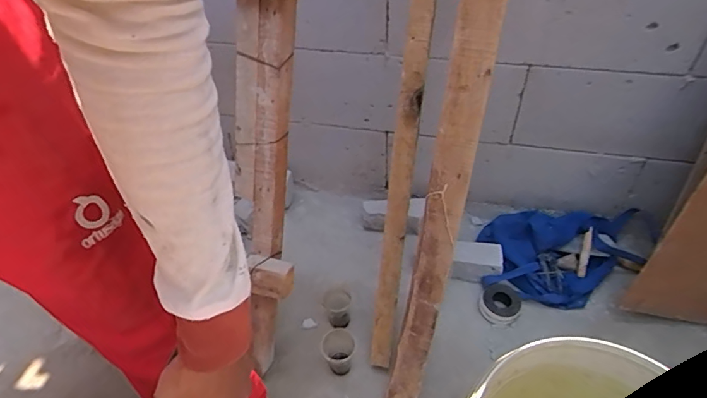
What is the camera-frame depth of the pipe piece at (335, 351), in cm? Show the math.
Opposite edges: (338, 328), (338, 375)
True size across the line of sight ≈ 9.6 cm
Apparent size = 375 − 328 = 47 px
Focal length ≈ 450 px
Depth = focal length × true size / apparent size = 450 × 9.6 / 47 = 91.9 cm
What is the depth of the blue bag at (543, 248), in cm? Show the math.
Opposite edges: (475, 241), (657, 238)
True size across the line of sight ≈ 42.9 cm
Apparent size = √((657 − 475)² + (241 − 238)²) = 182 px
Depth = focal length × true size / apparent size = 450 × 42.9 / 182 = 106.1 cm
